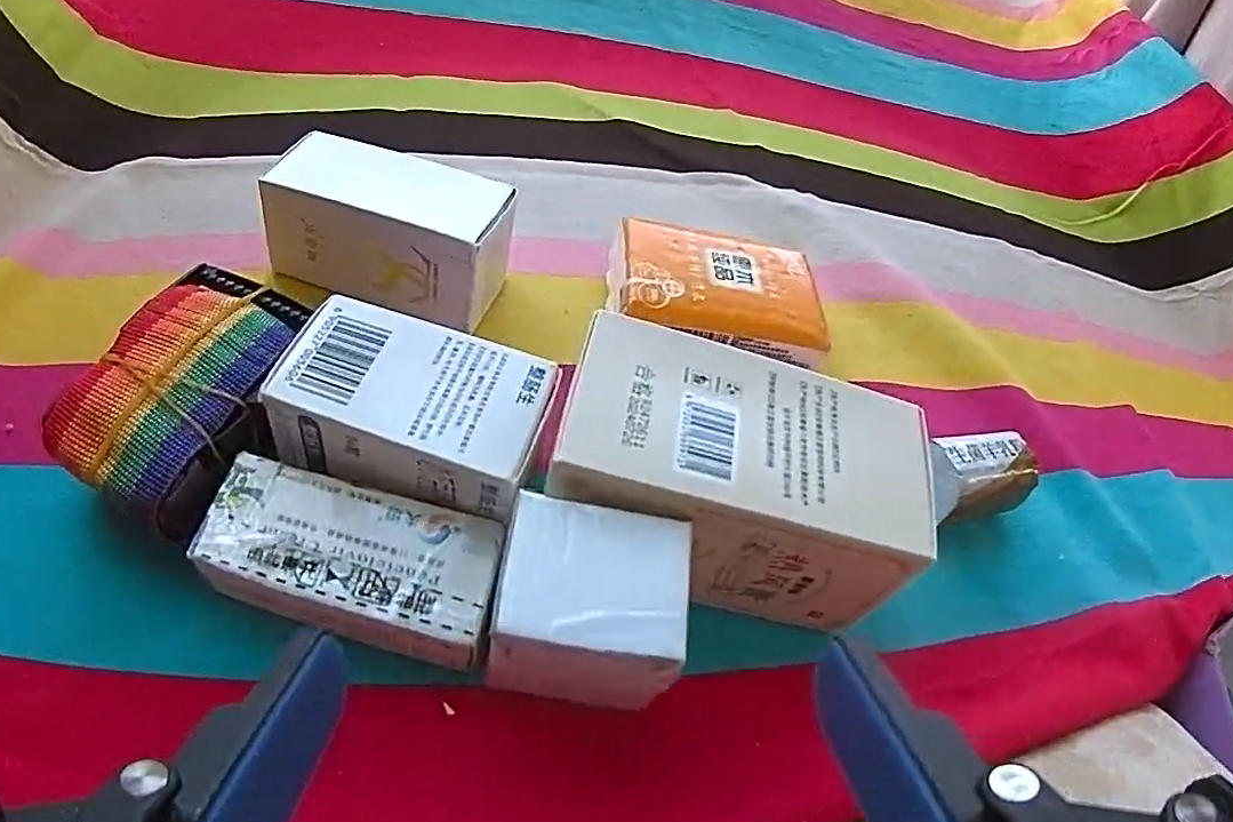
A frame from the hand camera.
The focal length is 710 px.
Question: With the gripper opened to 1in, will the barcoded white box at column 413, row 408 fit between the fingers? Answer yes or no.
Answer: no

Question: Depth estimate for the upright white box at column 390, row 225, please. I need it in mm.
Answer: 205mm

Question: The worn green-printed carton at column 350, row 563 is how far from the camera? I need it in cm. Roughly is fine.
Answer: 16cm

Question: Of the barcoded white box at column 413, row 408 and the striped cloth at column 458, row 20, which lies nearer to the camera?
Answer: the barcoded white box

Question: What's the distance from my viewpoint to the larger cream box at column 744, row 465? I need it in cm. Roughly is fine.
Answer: 16cm

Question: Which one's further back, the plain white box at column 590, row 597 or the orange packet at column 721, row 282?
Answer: the orange packet

